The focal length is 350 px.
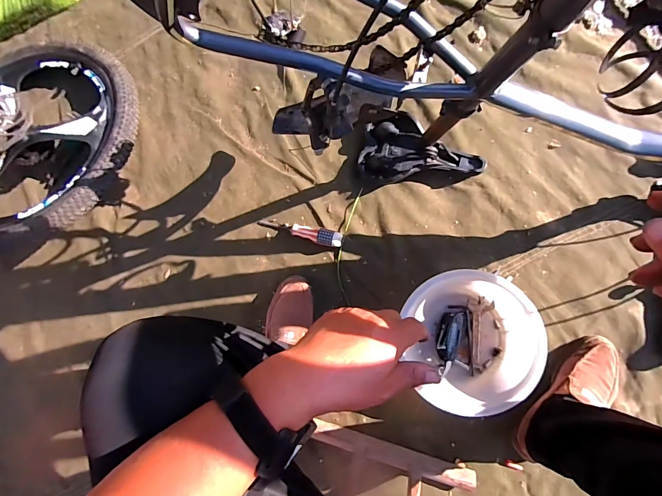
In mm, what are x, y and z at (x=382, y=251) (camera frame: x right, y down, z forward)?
(107, 8, 739)

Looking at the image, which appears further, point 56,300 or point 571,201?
point 56,300

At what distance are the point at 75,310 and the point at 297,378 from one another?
32.21 inches

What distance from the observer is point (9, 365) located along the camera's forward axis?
0.845 metres

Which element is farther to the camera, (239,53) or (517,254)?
(517,254)

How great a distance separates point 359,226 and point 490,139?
1.045 ft

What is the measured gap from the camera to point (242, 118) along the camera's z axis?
0.796m

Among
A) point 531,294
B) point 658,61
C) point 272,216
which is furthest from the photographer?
point 272,216

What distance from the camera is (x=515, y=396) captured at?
2.023 feet

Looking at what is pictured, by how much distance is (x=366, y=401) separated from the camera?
0.965 feet

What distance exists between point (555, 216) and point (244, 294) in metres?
0.660

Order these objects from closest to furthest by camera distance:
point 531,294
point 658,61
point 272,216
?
point 658,61 < point 531,294 < point 272,216

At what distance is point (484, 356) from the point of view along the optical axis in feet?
2.201

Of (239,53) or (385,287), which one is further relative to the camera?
(385,287)

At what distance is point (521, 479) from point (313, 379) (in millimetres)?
628

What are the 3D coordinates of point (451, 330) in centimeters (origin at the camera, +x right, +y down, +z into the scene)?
(22.2, 15.3, 65.2)

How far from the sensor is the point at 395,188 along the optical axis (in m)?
0.743

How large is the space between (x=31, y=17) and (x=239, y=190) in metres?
0.644

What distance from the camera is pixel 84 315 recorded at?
811 mm

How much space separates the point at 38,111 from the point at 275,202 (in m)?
0.613

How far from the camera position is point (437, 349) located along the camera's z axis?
0.686 meters

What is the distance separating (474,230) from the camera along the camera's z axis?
71.3cm

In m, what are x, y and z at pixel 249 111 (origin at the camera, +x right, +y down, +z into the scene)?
(-0.183, -0.308, 0.795)
